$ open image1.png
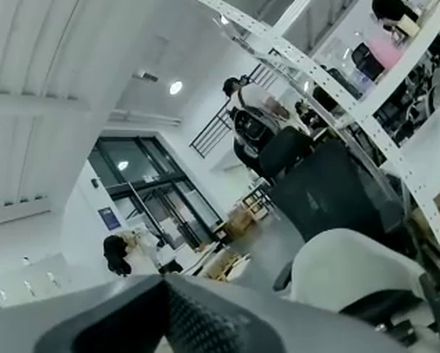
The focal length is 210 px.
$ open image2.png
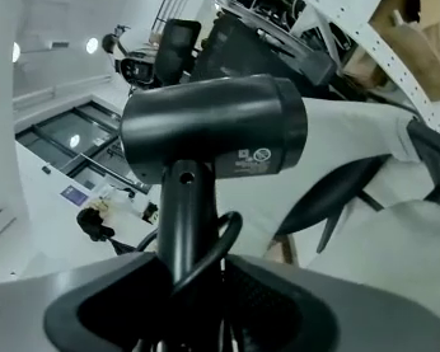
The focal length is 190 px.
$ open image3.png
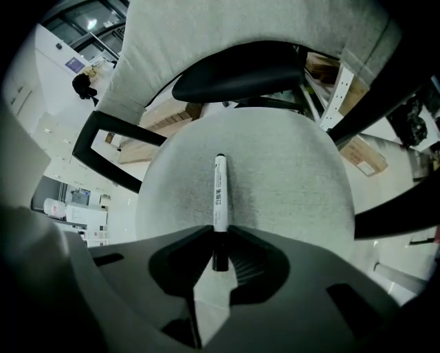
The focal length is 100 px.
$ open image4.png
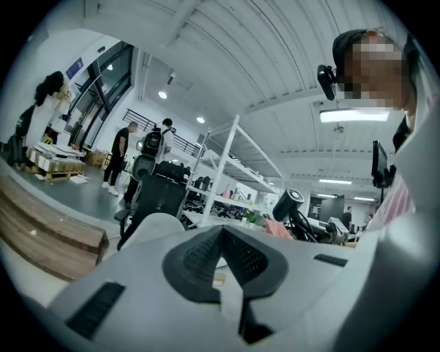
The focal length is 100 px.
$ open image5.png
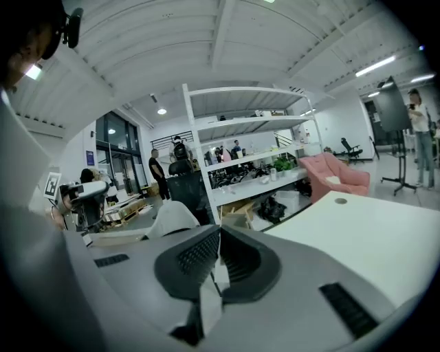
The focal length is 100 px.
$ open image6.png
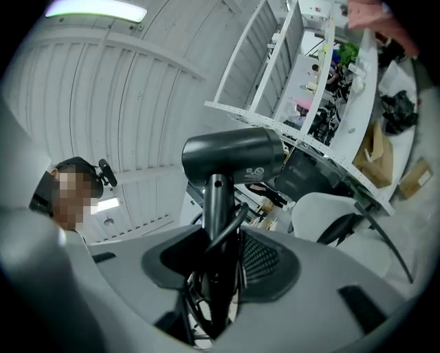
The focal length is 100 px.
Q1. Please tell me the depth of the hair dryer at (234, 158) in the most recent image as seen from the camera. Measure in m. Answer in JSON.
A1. {"result_m": 0.12}

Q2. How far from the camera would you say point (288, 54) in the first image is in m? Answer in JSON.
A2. {"result_m": 0.71}

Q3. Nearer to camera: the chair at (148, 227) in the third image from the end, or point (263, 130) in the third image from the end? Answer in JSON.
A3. {"result": "chair at (148, 227) in the third image from the end"}

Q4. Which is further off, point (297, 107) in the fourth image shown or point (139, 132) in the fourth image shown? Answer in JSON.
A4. {"result": "point (139, 132) in the fourth image shown"}

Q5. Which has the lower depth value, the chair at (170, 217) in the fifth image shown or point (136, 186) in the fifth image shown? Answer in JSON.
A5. {"result": "chair at (170, 217) in the fifth image shown"}

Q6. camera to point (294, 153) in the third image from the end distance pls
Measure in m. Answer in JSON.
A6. {"result_m": 2.70}

